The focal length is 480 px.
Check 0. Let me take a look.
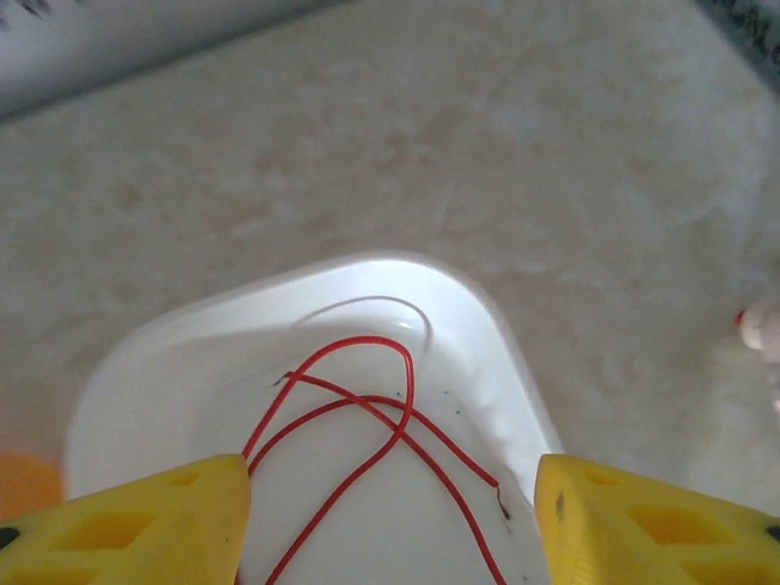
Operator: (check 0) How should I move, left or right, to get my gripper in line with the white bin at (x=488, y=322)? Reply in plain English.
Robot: For alignment with the white bin at (x=488, y=322), the direction of travel is right.
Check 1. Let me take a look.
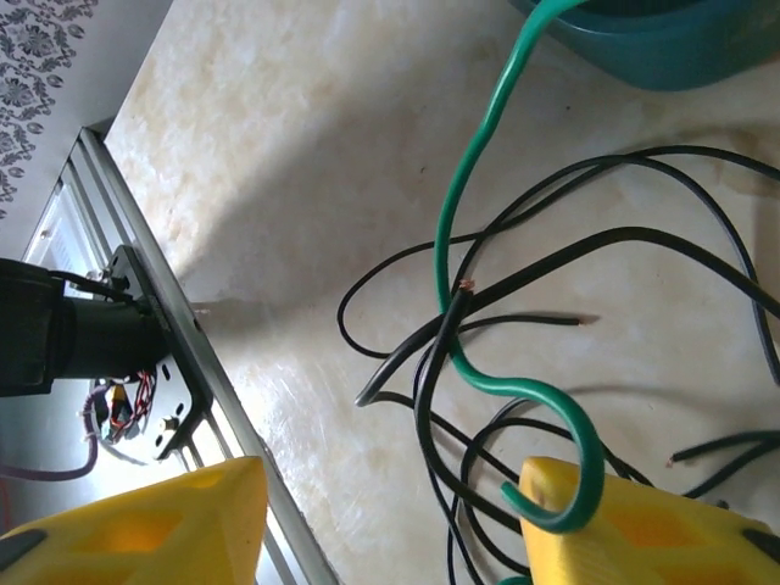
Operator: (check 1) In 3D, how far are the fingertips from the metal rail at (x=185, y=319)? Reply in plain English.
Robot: From the end effector fingertips to the metal rail at (x=185, y=319) it is 32.6 cm.
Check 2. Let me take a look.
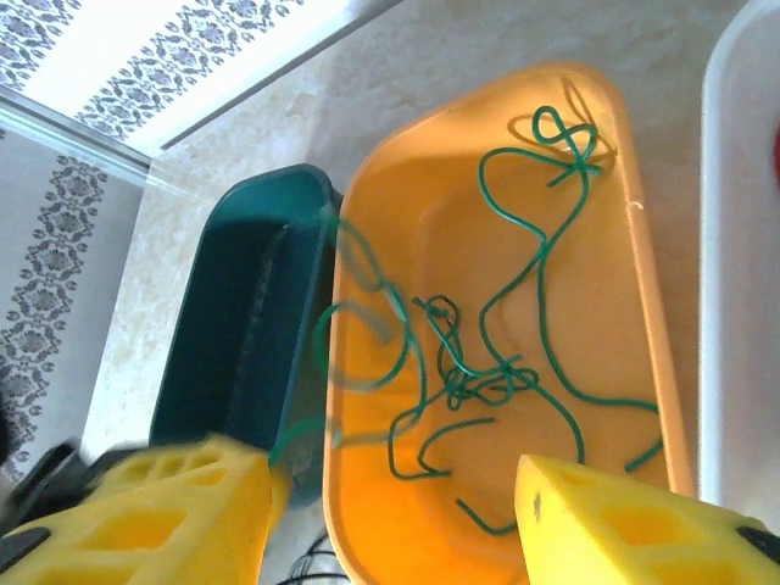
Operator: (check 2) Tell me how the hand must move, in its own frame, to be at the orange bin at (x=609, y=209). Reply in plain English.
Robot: For the jaws to reach the orange bin at (x=609, y=209), they need to travel 11.4 cm right, 0.6 cm up and 17.4 cm forward.
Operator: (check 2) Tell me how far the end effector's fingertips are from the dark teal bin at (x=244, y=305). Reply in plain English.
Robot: Measured from the fingertips, the dark teal bin at (x=244, y=305) is 35.4 cm away.
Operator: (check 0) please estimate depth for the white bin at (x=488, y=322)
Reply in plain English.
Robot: Along the camera's viewing axis, the white bin at (x=488, y=322) is 17.6 cm out.
